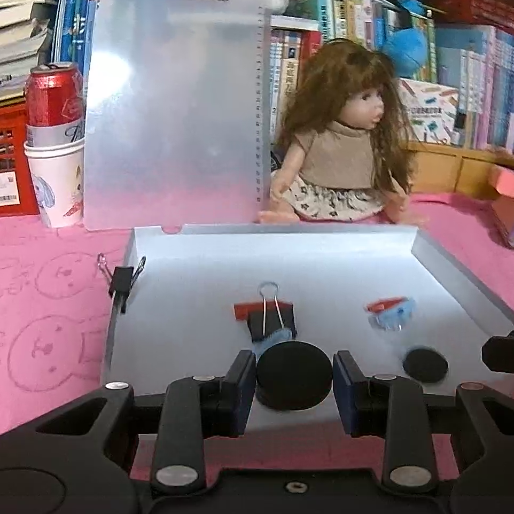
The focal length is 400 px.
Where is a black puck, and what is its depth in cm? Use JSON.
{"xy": [294, 372], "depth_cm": 15.8}
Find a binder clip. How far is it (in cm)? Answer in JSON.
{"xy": [122, 278], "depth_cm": 27.0}
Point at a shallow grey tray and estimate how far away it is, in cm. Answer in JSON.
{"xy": [178, 328], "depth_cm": 27.8}
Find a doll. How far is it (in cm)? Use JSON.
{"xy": [347, 162], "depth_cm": 48.1}
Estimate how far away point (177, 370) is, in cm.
24.3
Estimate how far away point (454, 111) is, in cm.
57.9
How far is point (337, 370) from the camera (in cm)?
12.8
